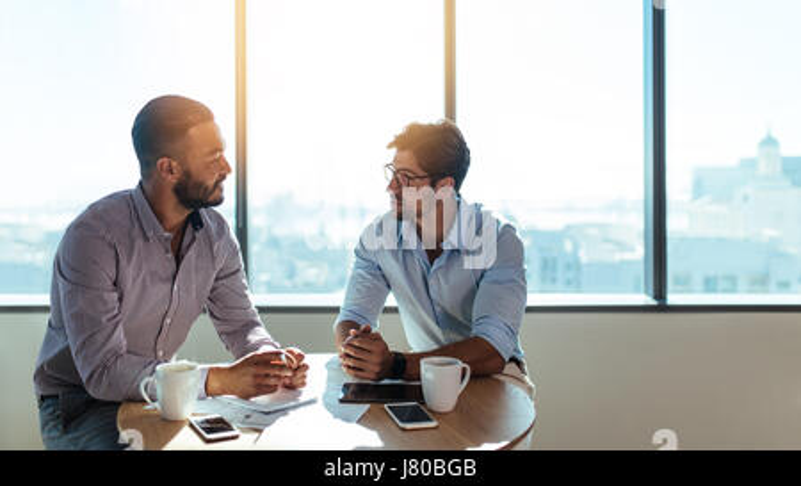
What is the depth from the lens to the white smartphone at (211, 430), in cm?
119.7
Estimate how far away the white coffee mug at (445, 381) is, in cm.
130.5
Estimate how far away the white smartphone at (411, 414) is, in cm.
126.5
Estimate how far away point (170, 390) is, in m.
1.248
